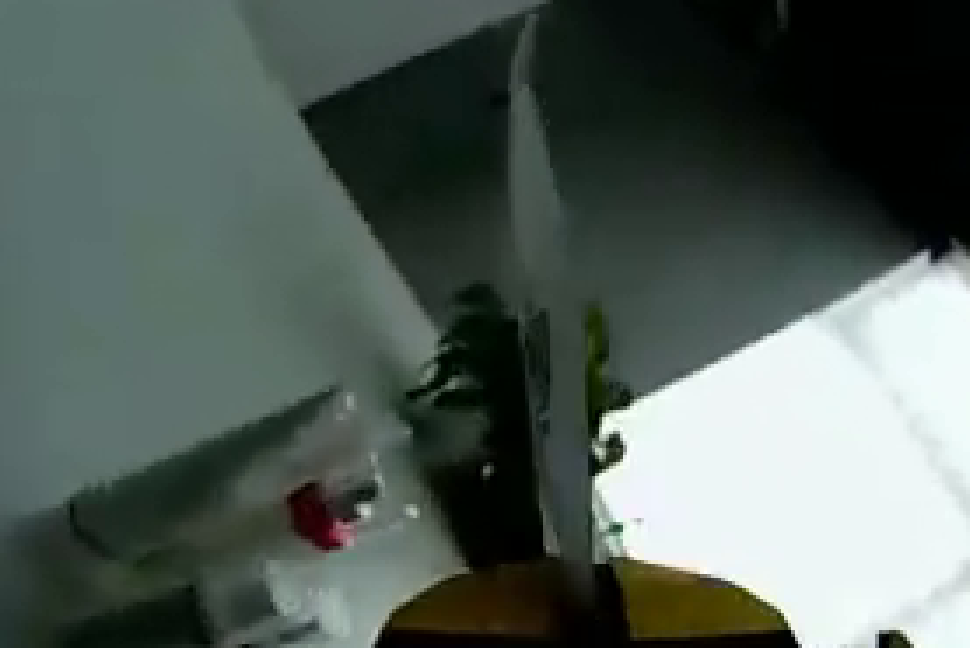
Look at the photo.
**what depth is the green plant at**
about 45.1 inches

